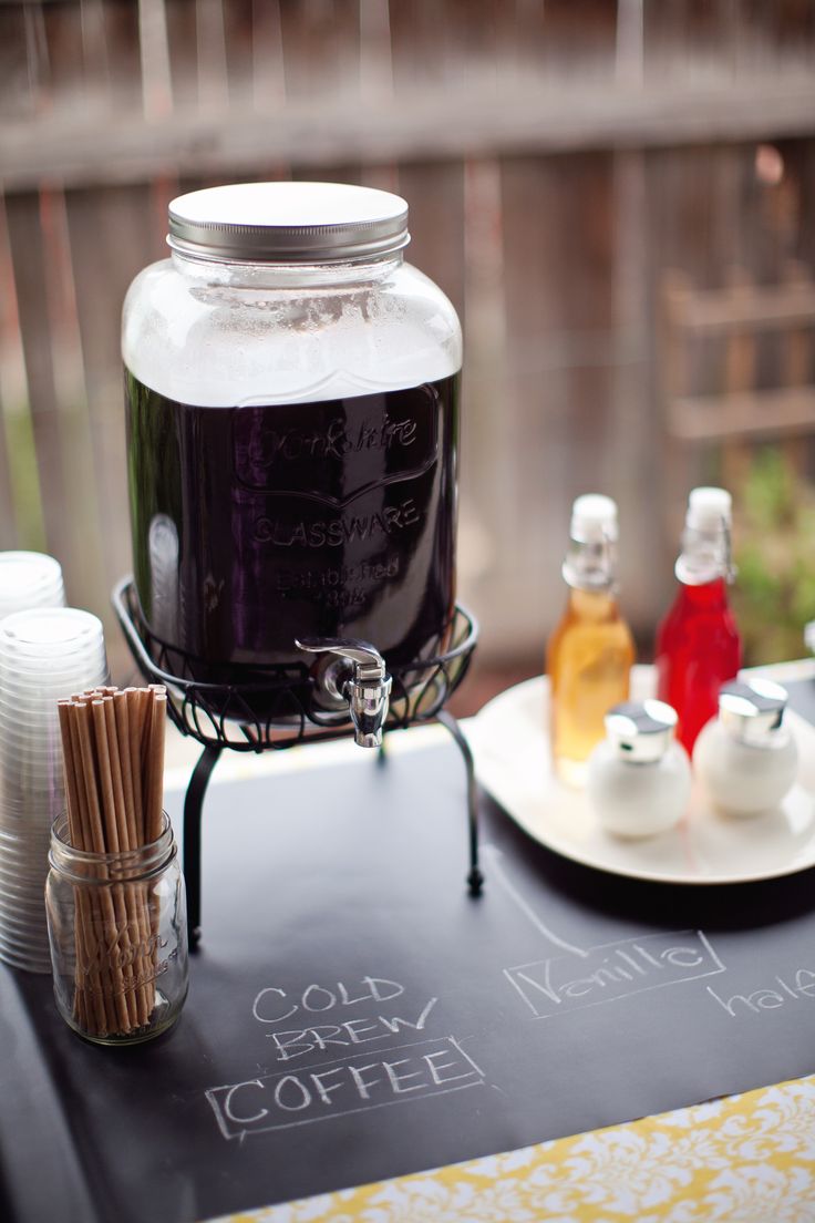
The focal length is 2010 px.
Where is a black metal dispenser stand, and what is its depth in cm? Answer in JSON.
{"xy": [287, 717], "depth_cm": 110.4}
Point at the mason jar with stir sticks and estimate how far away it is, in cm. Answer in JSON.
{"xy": [116, 871], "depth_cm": 102.9}
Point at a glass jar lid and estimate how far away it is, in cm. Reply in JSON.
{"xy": [287, 222], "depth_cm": 102.1}
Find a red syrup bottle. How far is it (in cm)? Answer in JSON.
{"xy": [700, 618], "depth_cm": 124.6}
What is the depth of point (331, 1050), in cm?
107.0
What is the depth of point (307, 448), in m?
1.030
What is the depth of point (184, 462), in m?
1.047
